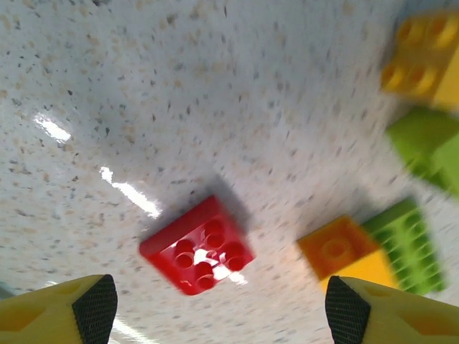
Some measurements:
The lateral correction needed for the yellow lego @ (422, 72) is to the right.
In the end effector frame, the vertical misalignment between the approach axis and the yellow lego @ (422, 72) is 6 centimeters up.
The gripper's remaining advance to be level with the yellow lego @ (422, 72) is 5 centimeters.
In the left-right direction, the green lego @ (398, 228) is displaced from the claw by 9 centimeters to the right.
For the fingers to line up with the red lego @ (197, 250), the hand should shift 1 centimeter to the left.
